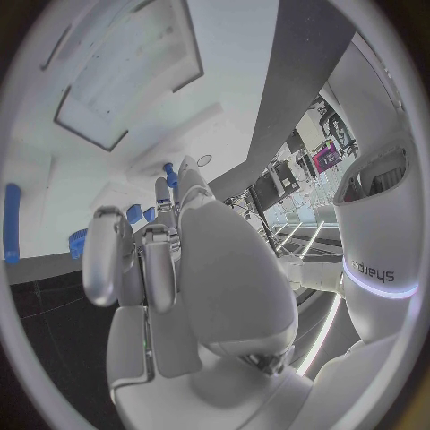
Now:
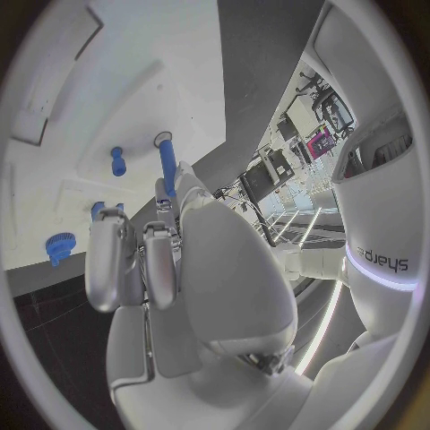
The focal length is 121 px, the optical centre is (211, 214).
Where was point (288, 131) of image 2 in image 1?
[295, 144]
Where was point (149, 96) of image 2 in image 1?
[203, 127]
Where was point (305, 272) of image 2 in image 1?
[305, 283]
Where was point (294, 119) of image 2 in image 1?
[301, 132]
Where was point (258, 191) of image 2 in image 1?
[263, 201]
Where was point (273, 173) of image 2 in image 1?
[279, 184]
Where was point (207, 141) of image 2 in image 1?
[232, 161]
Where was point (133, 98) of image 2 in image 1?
[193, 127]
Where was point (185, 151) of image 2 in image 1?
[214, 169]
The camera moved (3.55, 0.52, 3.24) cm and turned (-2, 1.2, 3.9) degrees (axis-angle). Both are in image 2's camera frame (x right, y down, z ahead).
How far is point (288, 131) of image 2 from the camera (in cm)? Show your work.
In image 1: (295, 144)
Lens distortion: too large to triangulate
Depth ≈ 177.9 cm
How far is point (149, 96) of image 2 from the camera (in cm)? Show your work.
In image 1: (203, 127)
Lens distortion: too large to triangulate
Depth ≈ 7.2 cm
